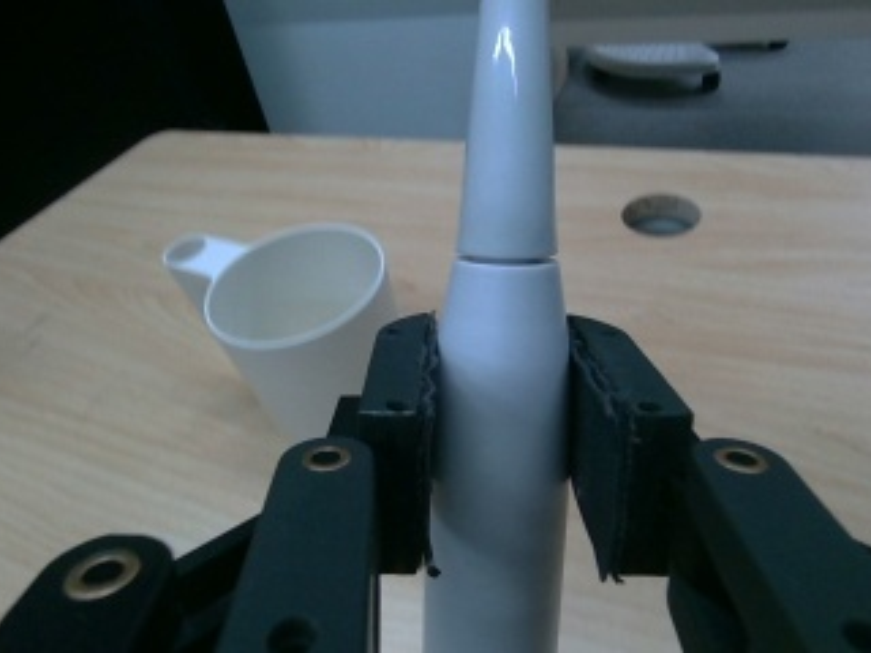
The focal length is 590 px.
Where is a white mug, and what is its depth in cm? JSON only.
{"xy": [287, 292], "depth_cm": 26.8}
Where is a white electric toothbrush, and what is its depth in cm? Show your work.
Position in the image: (499, 442)
Endpoints: (439, 324), (564, 330)
Size in the image = sqrt((564 - 439)^2 + (330 - 324)^2) = 125 px
Actual size: about 1.9 cm
Depth = focal length * actual size / size in the image = 590 * 1.9 / 125 = 9.0 cm
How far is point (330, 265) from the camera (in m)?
0.267
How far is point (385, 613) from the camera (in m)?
0.234
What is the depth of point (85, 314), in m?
0.424
